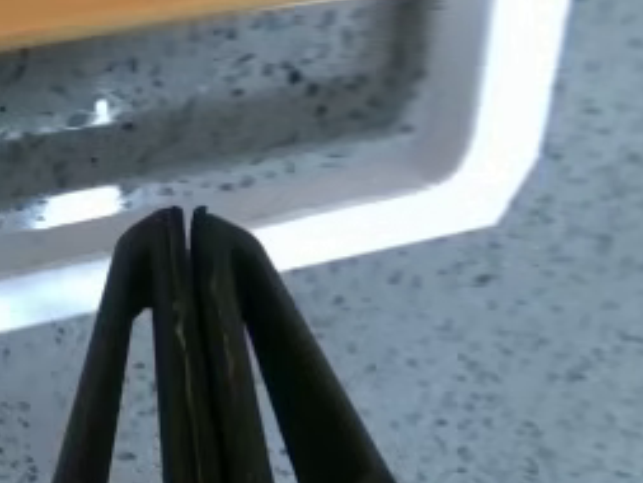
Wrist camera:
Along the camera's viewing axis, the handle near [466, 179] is 6.8 in out.
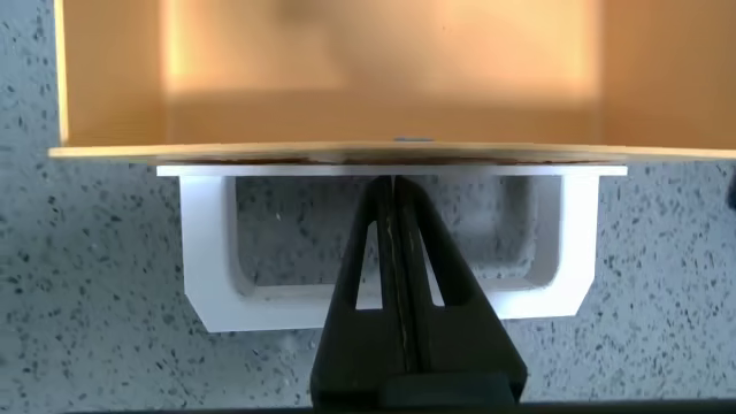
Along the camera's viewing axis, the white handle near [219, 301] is 5.1 in out.
